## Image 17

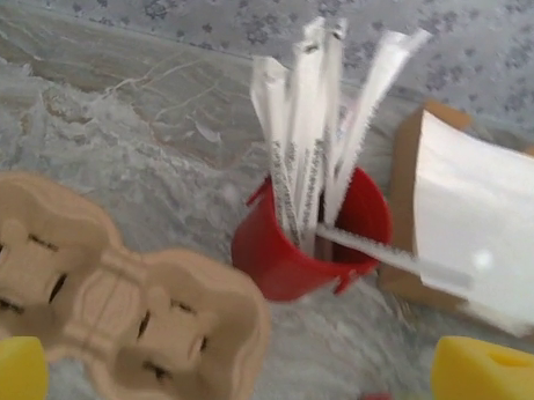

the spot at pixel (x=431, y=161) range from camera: 49.2 centimeters
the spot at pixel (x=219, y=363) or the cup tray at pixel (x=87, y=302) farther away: the spot at pixel (x=219, y=363)
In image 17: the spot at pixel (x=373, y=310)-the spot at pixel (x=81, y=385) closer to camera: the spot at pixel (x=81, y=385)
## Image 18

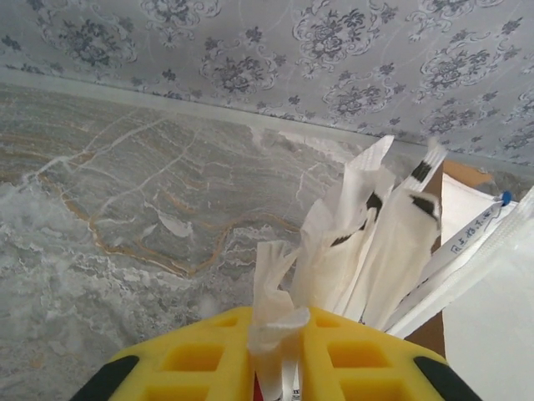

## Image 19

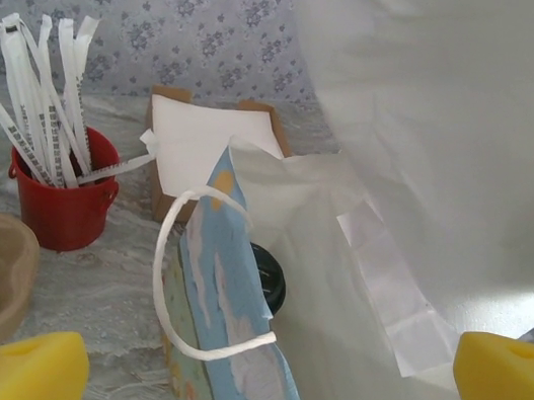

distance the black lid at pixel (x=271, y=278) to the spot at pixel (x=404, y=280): 13.9 centimeters
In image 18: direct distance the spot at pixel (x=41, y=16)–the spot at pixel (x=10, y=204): 13.2 centimeters
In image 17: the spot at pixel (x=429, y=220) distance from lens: 45.2 centimeters
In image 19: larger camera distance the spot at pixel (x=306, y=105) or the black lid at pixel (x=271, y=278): the spot at pixel (x=306, y=105)
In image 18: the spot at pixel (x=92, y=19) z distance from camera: 22.6 centimeters
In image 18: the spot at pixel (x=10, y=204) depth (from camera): 22.7 centimeters
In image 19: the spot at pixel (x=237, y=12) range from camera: 62.7 centimeters
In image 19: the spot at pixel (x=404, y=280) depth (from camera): 28.4 centimeters
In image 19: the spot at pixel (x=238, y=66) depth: 71.6 centimeters
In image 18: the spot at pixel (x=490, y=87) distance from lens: 29.6 centimeters
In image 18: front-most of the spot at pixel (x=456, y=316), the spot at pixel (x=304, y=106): the spot at pixel (x=456, y=316)
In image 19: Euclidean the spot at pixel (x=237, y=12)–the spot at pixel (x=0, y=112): 39.8 centimeters
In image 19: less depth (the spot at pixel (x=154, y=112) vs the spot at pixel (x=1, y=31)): the spot at pixel (x=1, y=31)
